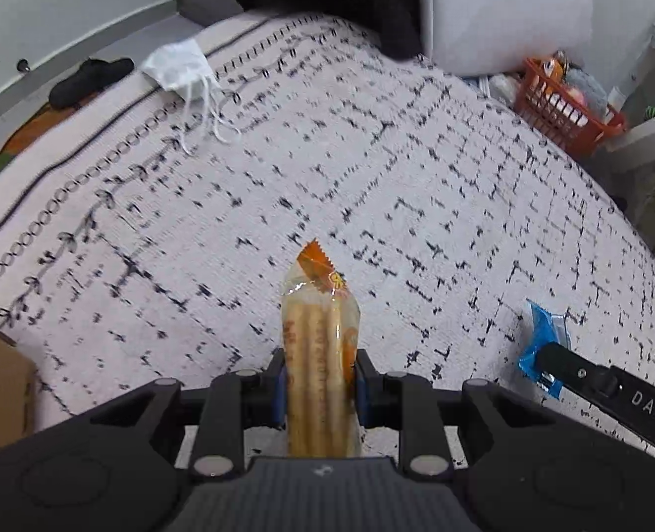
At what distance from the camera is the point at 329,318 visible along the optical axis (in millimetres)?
125

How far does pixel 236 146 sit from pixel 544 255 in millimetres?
274

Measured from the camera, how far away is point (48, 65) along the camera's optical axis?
805 millimetres

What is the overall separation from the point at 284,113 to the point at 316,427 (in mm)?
260

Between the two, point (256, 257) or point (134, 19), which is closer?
point (256, 257)

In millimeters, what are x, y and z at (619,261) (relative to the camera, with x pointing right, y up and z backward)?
(313, 6, -304)

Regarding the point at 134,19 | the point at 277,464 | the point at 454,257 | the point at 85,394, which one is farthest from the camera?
the point at 134,19

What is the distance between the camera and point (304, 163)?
27.3 centimetres

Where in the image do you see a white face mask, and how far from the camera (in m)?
[178,66], 0.257 m

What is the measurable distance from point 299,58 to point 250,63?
49 millimetres

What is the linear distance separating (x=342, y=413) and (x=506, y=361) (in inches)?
6.85

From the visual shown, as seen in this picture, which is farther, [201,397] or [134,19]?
[134,19]

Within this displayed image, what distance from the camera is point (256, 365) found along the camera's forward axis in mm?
206

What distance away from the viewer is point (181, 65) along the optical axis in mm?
258

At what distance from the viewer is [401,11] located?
0.318m

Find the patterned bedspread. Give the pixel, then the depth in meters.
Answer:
[376, 177], 0.279 meters

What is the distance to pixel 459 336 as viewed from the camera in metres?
0.237

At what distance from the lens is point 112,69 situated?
0.868 meters

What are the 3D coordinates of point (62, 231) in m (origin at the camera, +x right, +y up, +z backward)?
(-0.191, 0.025, -0.215)
